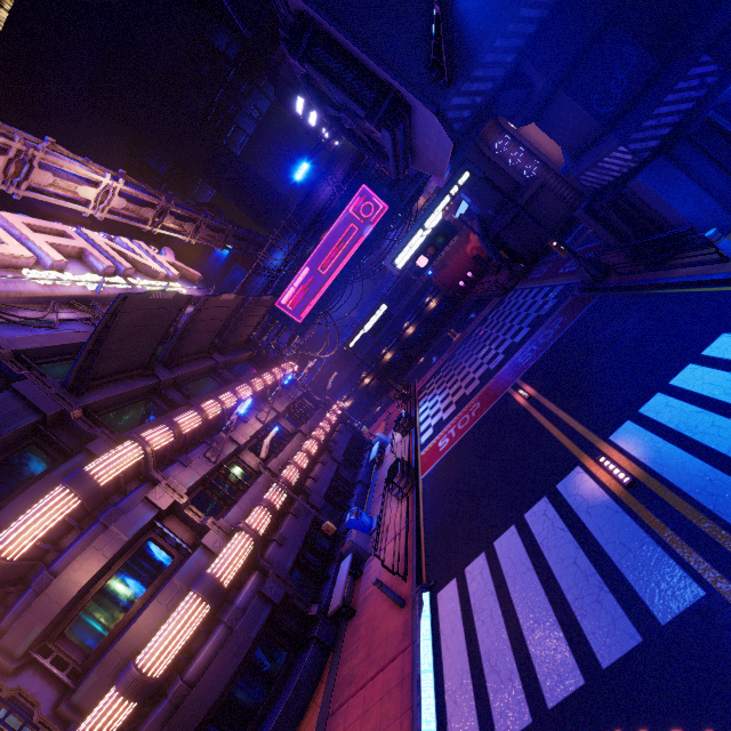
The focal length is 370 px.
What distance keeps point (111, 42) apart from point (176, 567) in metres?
85.8

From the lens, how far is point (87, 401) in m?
13.1

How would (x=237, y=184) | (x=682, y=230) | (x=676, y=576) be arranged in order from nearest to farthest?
(x=676, y=576) → (x=682, y=230) → (x=237, y=184)

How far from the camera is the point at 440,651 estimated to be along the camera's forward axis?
314 inches

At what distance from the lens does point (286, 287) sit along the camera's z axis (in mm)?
30906

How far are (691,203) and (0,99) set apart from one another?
307ft

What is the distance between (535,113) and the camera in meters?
11.7

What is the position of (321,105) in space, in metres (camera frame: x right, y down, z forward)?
(-1.61, -9.51, 13.38)

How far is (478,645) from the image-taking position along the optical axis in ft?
23.8

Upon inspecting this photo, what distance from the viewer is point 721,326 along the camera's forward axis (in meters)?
7.79

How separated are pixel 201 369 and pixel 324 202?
1683cm

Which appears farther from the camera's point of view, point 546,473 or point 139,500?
point 139,500

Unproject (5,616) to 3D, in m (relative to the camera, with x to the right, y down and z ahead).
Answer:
(-9.64, 6.70, 9.77)

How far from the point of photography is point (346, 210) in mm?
29281

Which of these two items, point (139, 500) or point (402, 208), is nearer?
point (139, 500)

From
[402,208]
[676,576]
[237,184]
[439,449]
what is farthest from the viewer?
[237,184]

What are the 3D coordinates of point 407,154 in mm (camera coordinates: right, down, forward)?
(1480, -7482, 12977)

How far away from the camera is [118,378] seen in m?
14.8

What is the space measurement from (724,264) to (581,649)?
30.2 feet

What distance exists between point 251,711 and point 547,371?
14.1 meters

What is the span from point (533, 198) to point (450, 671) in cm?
2954

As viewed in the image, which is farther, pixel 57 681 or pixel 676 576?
pixel 57 681

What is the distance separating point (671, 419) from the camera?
23.5 ft
